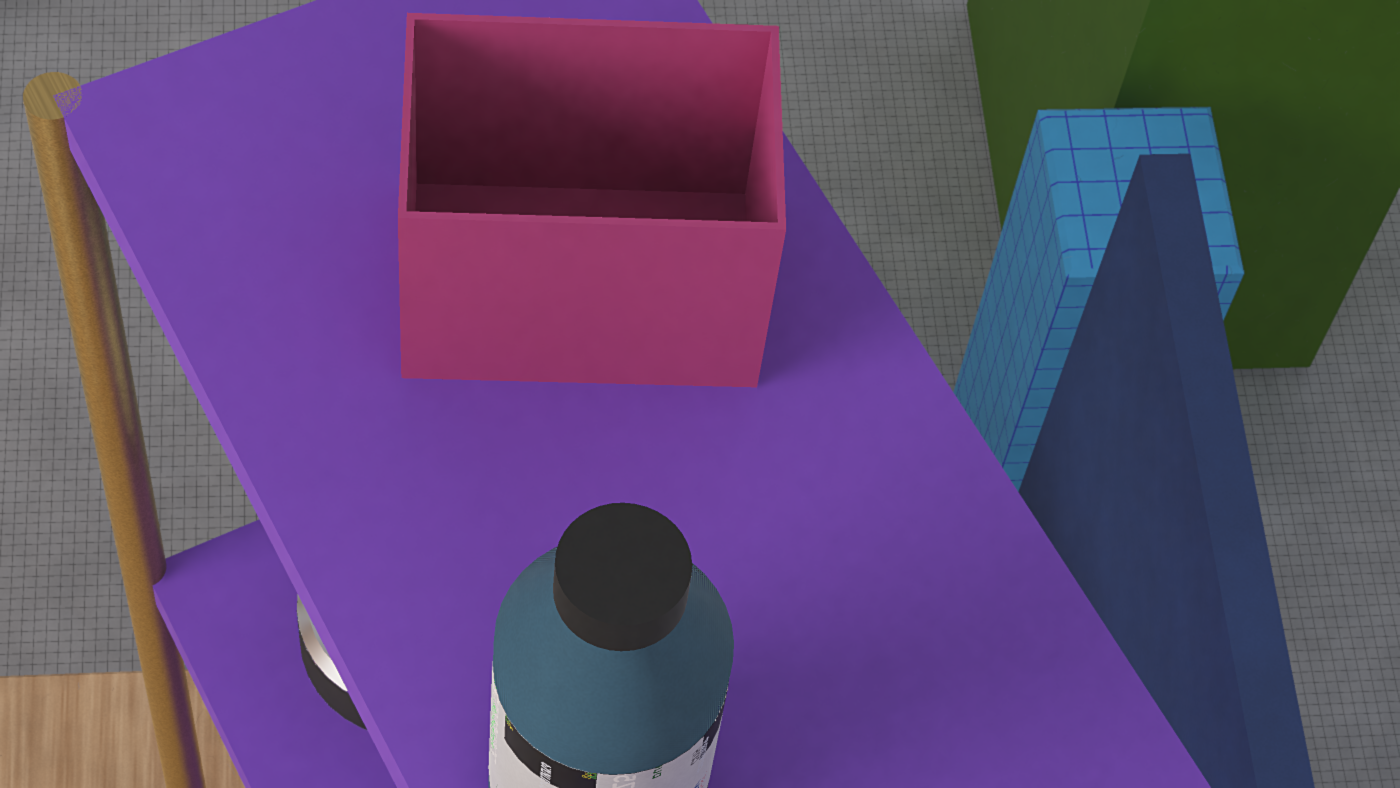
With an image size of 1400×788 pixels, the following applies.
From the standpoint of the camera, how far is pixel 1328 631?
229.1cm

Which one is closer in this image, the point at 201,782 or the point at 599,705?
the point at 599,705

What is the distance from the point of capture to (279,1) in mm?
2524

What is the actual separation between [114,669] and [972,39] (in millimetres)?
930

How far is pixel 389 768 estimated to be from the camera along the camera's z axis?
756 mm

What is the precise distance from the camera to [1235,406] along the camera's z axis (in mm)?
1062

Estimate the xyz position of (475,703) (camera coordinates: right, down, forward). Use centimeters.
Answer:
(-5.8, 8.0, 75.3)

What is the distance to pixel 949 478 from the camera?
798 mm

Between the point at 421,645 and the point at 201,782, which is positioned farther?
the point at 201,782

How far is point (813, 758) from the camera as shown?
75.3cm

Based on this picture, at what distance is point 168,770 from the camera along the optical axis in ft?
4.09

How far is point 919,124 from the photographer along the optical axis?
98.83 inches

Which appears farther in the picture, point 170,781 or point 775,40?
point 170,781

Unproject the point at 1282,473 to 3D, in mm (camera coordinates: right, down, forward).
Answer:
(474, 65, 2361)

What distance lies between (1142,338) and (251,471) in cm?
44.8

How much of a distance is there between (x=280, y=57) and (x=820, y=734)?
0.26 meters
